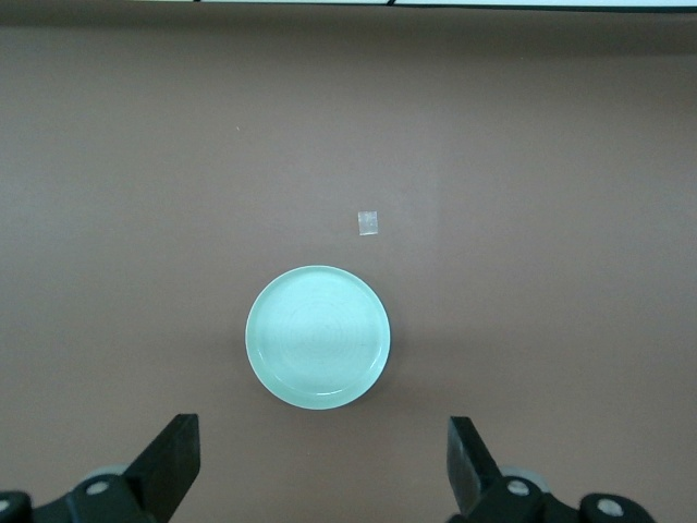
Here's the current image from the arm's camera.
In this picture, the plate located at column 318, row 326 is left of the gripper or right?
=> Left.
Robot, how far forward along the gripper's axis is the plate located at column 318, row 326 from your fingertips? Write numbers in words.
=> Thirty-eight centimetres.
